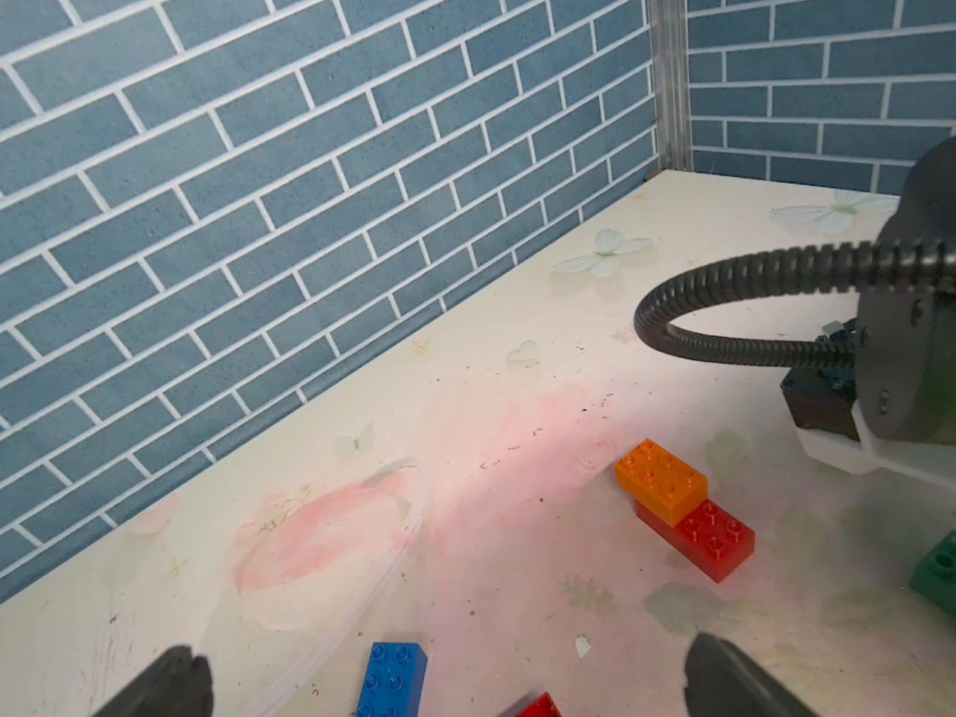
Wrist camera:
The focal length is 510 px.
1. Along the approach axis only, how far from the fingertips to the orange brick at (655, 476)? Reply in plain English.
The fingertips would draw level with the orange brick at (655, 476) after a forward move of 193 mm.
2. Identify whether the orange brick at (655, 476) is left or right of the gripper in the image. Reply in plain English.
To grasp the orange brick at (655, 476), the jaws have to slide right.
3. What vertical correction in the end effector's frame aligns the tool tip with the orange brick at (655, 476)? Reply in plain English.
The TCP, moving up or down in gripper coordinates to center on the orange brick at (655, 476), needs to go 117 mm down.
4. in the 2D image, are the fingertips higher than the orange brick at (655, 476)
No.
